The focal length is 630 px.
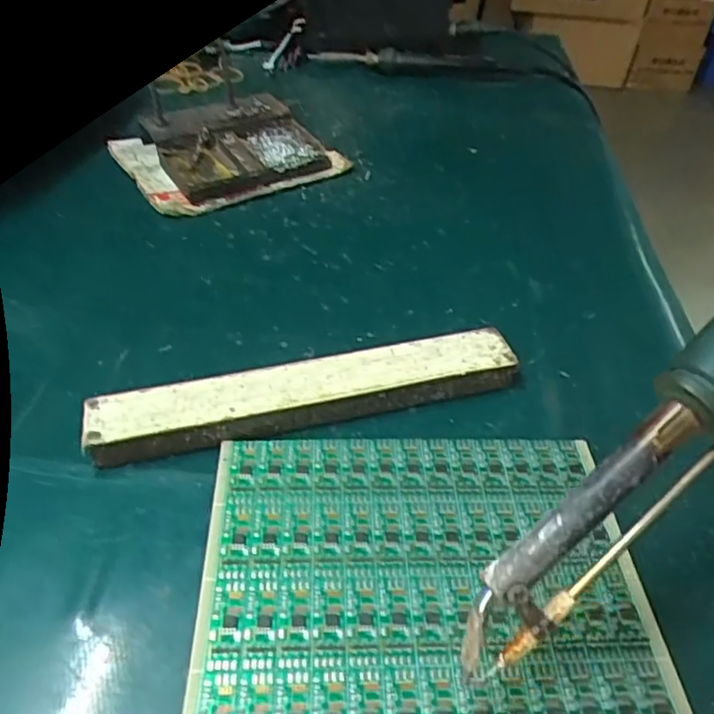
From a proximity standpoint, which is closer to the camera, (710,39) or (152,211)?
(152,211)

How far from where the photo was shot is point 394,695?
209mm

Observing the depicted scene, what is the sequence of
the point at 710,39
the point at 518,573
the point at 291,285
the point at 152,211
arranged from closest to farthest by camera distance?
the point at 518,573, the point at 291,285, the point at 152,211, the point at 710,39

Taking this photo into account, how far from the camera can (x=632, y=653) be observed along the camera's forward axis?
221 mm

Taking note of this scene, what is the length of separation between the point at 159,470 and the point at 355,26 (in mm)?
508

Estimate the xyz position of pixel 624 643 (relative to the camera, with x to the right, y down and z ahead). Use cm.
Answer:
(9.6, 10.2, 22.4)

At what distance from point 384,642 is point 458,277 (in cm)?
23.2

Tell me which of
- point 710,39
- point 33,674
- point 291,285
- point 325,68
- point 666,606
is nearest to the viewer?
point 33,674

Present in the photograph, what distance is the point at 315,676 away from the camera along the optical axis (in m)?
0.212

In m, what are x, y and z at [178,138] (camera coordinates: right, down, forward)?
(-0.133, -0.163, 0.466)

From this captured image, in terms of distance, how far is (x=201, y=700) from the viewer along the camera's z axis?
8.06 inches

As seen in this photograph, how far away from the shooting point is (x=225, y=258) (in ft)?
1.280

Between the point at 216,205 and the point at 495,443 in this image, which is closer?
the point at 495,443

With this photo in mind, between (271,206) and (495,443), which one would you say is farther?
(271,206)

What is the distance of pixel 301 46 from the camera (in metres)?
0.620

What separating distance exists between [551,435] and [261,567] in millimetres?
145

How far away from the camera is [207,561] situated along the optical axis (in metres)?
0.240

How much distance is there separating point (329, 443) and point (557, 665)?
12.4cm

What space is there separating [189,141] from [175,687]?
0.378 m

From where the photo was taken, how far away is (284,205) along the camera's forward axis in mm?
440

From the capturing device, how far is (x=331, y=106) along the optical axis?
56.3 cm

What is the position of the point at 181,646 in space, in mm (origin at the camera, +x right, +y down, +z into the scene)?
(-61, 101, 218)

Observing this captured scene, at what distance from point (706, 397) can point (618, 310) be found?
7.12 inches
